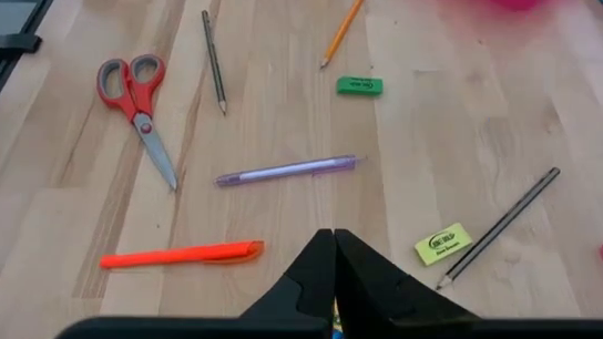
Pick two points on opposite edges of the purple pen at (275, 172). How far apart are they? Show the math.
Physical size ≈ 13.6 cm
Opposite edges: (215, 181), (359, 160)
Size in pixels = √((359 − 215)² + (181 − 160)²) = 146 px
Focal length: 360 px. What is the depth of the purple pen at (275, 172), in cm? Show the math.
Depth = focal length × physical size / size in pixels = 360 × 13.6 / 146 = 33.5 cm
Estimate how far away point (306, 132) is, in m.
0.36
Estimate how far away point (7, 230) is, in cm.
31.8
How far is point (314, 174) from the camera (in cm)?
33.8
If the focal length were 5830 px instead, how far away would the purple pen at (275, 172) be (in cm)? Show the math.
Depth = focal length × physical size / size in pixels = 5830 × 13.6 / 146 = 543.1 cm
